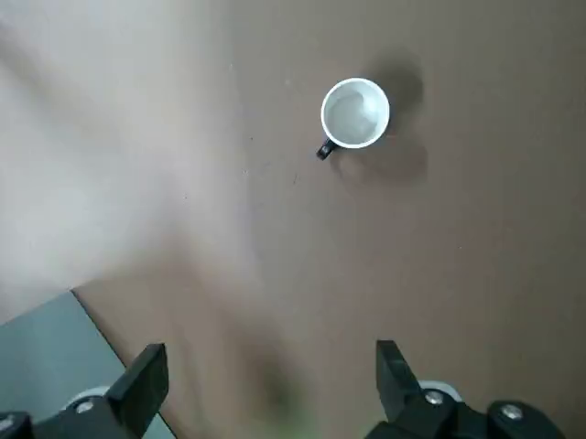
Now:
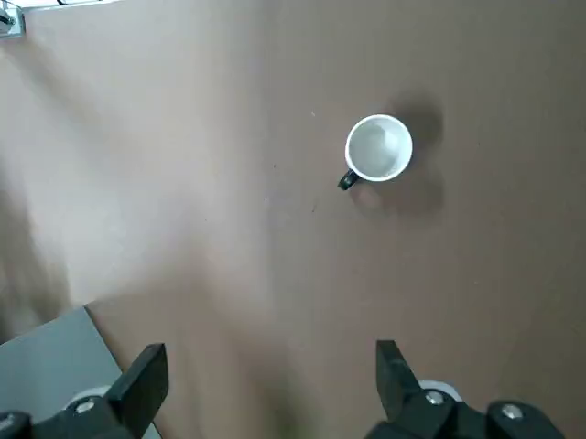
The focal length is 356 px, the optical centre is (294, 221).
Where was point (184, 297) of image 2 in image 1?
[170, 277]
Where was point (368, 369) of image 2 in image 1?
[357, 338]
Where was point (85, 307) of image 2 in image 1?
[72, 291]
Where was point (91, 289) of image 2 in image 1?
[76, 274]
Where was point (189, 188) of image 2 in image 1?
[166, 167]
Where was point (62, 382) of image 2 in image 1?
[55, 366]
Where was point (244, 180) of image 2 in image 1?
[221, 155]
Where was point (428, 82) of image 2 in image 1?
[406, 41]
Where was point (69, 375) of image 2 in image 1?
[61, 359]
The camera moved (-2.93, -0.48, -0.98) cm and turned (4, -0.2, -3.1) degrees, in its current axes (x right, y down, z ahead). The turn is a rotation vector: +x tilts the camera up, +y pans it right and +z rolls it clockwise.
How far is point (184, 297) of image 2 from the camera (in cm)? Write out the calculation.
Same point in image 1: (170, 277)
Lens distortion: small
Corrected for the turn = (170, 277) rotated by (-4, 0.2, 3.1) degrees = (166, 296)
Disparity in x = 166 − 184 = -18 px
Pixels from centre = 166 − 294 = -128 px
Depth = (focal length × move right − pixels from centre × move ahead) / disparity = (356 × (-2.93) − (-128) × (-0.98)) / (-18) = (-1043.08 − 125.44) / (-18) = -1168.52 / (-18) = 64.9 cm
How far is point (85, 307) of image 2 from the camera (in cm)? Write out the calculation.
Same point in image 1: (72, 291)
Lens distortion: small
Corrected for the turn = (72, 291) rotated by (-4, 0.2, 3.1) degrees = (66, 305)
Disparity in x = 66 − 85 = -19 px
Pixels from centre = 66 − 294 = -228 px
Depth = (focal length × move right − pixels from centre × move ahead) / disparity = (356 × (-2.93) − (-228) × (-0.98)) / (-19) = (-1043.08 − 223.44) / (-19) = -1266.52 / (-19) = 66.7 cm
